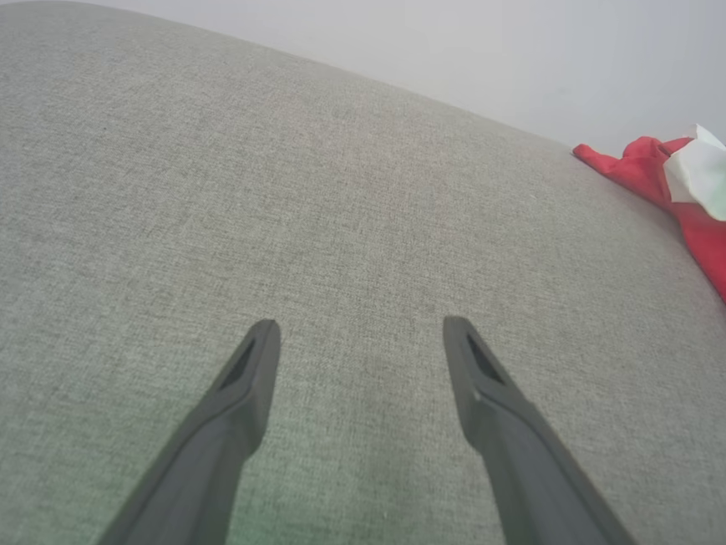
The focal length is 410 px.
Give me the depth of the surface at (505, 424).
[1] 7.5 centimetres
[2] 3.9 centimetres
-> 1
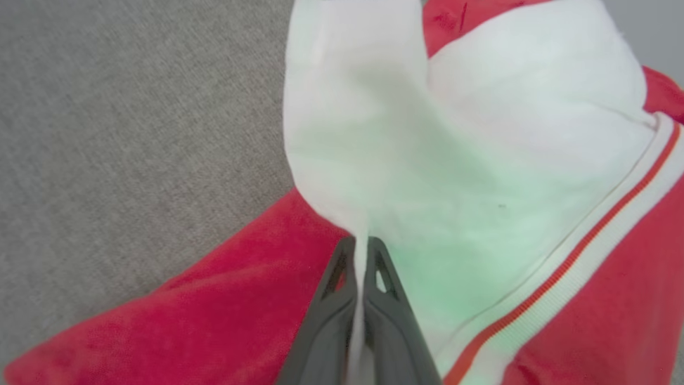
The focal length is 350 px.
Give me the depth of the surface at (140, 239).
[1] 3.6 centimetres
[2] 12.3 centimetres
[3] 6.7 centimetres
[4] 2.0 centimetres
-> 2
